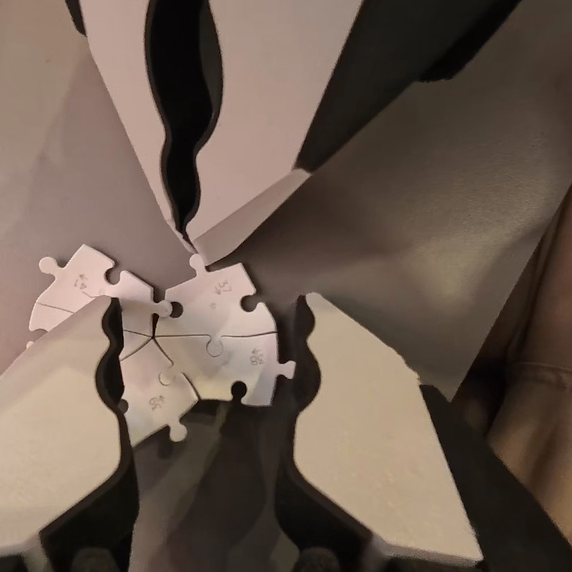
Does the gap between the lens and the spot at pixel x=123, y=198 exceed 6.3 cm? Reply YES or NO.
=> YES
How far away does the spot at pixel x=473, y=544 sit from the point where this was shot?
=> Roughly 6 cm
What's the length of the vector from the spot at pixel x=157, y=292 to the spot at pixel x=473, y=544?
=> Roughly 11 cm
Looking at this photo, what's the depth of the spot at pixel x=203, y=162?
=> Roughly 9 cm
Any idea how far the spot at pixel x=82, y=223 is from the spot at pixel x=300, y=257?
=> Roughly 8 cm
